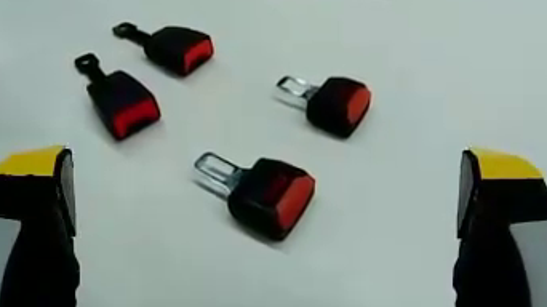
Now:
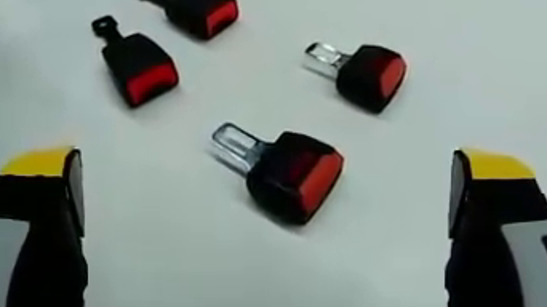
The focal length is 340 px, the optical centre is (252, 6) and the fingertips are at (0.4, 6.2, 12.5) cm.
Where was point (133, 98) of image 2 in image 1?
[118, 132]
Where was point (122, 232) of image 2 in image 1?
[115, 254]
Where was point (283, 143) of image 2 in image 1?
[260, 168]
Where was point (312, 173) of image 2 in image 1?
[287, 194]
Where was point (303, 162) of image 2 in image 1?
[278, 184]
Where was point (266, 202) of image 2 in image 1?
[246, 221]
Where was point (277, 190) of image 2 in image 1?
[255, 209]
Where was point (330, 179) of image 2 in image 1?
[303, 199]
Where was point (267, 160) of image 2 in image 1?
[246, 184]
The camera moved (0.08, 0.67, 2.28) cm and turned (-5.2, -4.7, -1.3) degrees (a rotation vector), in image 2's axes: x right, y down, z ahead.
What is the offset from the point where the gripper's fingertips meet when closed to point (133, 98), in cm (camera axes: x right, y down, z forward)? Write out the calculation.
Same point in image 1: (118, 132)
Lens distortion: too large to triangulate
Estimated depth: about 25.6 cm
Right of the camera: about -9.6 cm
Down from the camera: about 7.5 cm
From the fingertips = (right, down, depth) - fingertips = (-9.6, 7.5, 25.6) - (0.4, 6.2, 12.5) = (-10.0, 1.3, 13.1) cm
Between the fingers? no
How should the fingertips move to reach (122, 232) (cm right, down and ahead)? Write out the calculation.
Same point in image 1: (115, 254)
Lens distortion: too large to triangulate
Estimated depth: about 16.7 cm
Right of the camera: about -8.2 cm
Down from the camera: about 14.3 cm
From the fingertips = (right, down, depth) - fingertips = (-8.2, 14.3, 16.7) - (0.4, 6.2, 12.5) = (-8.6, 8.1, 4.2) cm
Between the fingers? no
